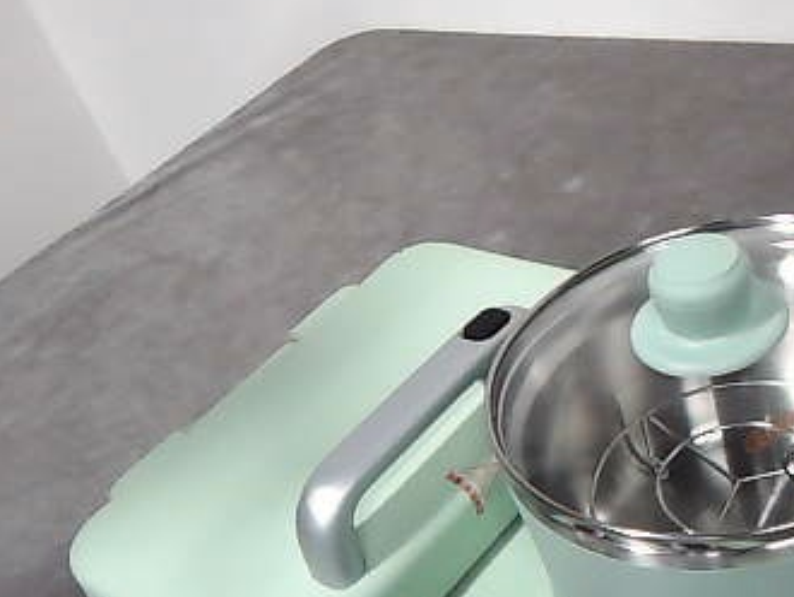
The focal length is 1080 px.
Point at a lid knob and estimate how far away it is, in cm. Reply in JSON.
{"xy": [713, 316], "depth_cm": 32.6}
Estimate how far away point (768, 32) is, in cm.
82.4
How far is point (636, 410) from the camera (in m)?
0.39
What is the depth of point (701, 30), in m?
0.86
